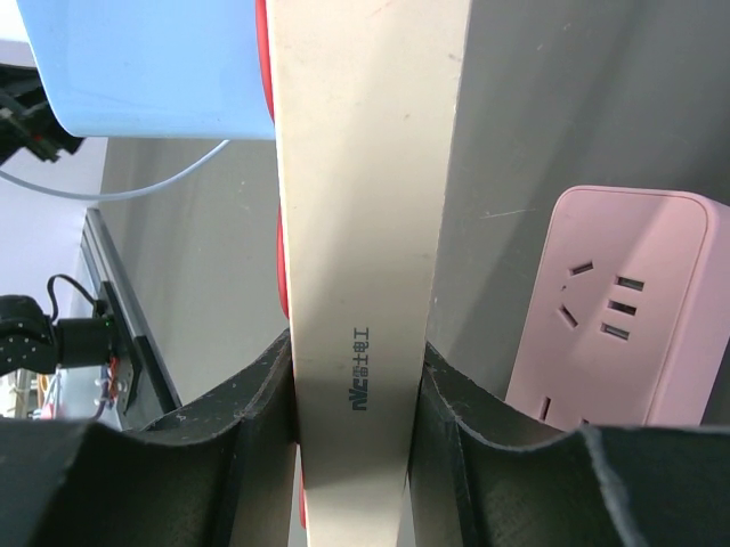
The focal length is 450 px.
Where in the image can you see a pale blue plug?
(148, 67)

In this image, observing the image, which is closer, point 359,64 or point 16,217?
point 359,64

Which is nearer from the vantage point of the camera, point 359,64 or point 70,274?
point 359,64

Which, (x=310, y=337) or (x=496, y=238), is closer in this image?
(x=310, y=337)

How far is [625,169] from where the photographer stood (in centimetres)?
14.0

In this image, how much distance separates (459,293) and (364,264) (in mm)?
112

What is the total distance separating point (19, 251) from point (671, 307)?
912mm

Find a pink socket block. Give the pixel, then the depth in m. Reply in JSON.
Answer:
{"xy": [616, 308], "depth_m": 0.114}

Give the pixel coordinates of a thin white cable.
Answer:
(147, 189)

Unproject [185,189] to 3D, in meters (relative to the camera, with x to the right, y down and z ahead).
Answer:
(-0.170, -0.083, 0.422)

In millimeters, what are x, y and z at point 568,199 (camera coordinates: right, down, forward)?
(59, -22, 128)

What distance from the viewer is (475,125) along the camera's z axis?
0.18 m

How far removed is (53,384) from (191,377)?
647 mm

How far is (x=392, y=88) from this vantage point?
6.7cm

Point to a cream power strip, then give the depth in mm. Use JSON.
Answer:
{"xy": [365, 171], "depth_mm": 74}

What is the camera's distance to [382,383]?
0.326ft

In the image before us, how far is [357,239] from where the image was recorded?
8.0 cm

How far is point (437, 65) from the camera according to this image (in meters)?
0.07

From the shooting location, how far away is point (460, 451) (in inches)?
2.57

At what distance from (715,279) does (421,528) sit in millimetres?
88

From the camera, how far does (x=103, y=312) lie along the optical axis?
1.998ft

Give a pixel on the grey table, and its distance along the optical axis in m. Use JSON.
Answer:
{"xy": [570, 91], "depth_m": 0.154}
